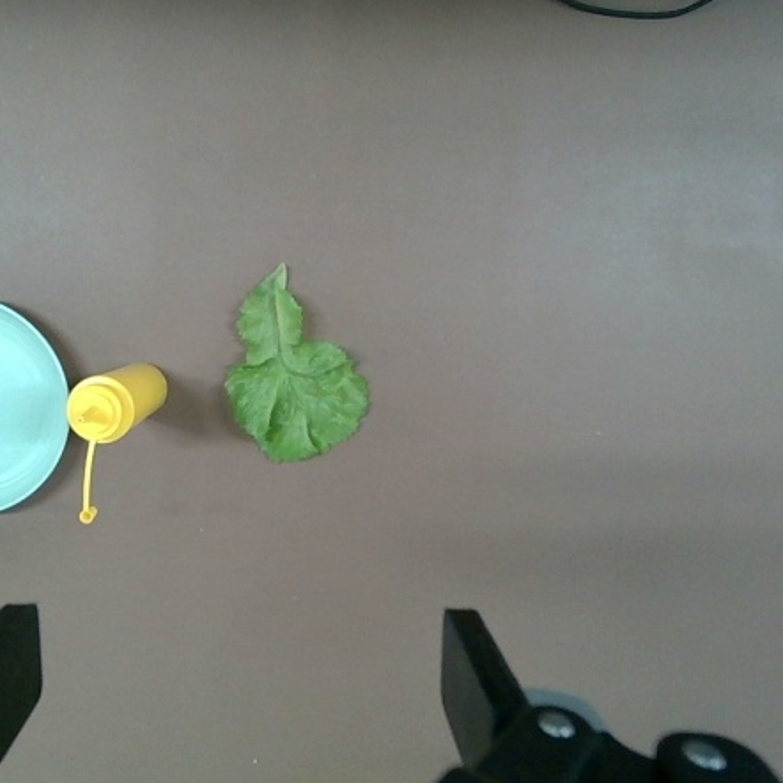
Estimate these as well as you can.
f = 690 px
If the lettuce leaf were slid straight toward the yellow squeeze bottle @ x=108, y=403, would it move right or left across the image?
1) right
2) left
Answer: 2) left
Right or left: which direction should I push the yellow squeeze bottle @ x=108, y=403 to widen its gap from the photo's centre line?
1) left
2) right
Answer: 1) left
